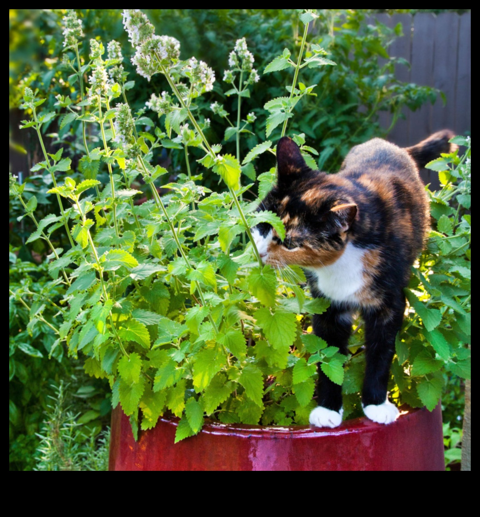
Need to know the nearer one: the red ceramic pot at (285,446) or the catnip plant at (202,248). red ceramic pot
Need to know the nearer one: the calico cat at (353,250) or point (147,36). point (147,36)
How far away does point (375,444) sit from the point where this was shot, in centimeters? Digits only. 91.4
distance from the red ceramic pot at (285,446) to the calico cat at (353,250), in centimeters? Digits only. 25.1
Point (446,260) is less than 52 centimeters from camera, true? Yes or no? no
